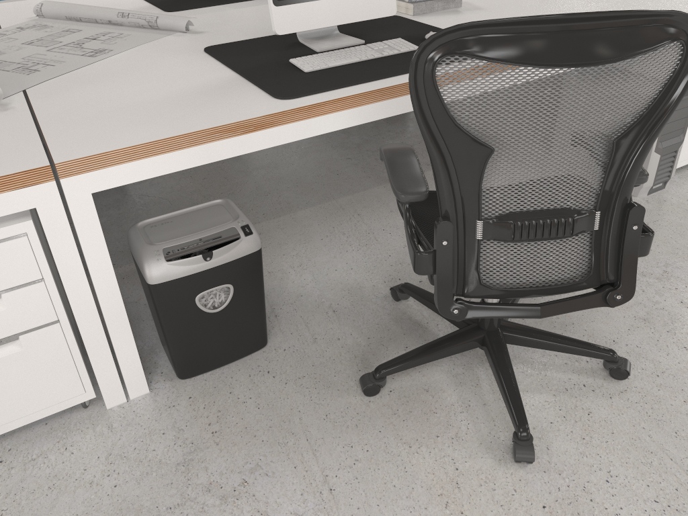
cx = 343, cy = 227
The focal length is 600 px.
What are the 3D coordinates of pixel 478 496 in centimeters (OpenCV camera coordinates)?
(33, 66, 145)

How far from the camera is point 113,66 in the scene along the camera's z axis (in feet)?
6.61

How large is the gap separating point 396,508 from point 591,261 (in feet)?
2.51

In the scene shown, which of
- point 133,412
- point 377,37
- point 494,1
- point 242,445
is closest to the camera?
point 242,445

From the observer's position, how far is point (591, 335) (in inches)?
75.6

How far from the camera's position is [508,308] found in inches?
54.0

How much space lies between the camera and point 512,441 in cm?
154

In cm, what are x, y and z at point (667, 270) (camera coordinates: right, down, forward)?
(120, 16, 220)

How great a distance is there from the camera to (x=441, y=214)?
1333 millimetres

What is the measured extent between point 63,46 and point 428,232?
1630 millimetres

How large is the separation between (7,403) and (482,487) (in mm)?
1243

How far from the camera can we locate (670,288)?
2.11 metres

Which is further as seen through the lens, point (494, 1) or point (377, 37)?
point (494, 1)

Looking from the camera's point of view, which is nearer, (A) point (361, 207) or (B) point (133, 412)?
(B) point (133, 412)

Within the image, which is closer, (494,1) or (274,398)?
(274,398)

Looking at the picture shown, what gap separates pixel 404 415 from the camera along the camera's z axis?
1672mm

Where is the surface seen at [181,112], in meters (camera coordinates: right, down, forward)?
(-0.44, -0.31, 1.61)

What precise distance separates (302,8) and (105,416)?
4.63 feet

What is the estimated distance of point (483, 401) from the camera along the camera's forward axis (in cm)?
170

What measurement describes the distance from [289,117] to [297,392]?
2.62 ft

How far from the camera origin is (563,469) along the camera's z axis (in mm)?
1506

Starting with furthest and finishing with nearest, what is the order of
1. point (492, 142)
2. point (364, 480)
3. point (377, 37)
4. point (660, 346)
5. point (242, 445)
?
point (377, 37) > point (660, 346) > point (242, 445) > point (364, 480) > point (492, 142)

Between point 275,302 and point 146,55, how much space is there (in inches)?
39.1
